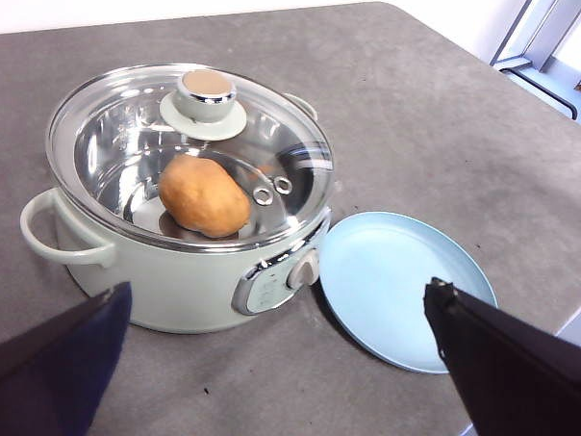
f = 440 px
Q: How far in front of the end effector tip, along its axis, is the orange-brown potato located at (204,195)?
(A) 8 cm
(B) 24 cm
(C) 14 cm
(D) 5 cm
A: (B)
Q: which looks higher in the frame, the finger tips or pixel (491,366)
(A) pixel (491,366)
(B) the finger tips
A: (B)
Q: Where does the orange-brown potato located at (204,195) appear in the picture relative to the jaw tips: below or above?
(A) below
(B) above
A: (B)
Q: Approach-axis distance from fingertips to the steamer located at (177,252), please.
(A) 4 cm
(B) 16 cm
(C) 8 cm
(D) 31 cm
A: (B)
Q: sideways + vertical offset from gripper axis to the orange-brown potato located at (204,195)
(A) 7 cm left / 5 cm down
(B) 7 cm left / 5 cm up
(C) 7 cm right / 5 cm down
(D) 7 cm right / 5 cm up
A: (A)
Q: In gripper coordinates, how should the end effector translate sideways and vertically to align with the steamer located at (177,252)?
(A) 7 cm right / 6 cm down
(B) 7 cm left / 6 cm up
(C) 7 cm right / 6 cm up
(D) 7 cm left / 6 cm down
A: (D)
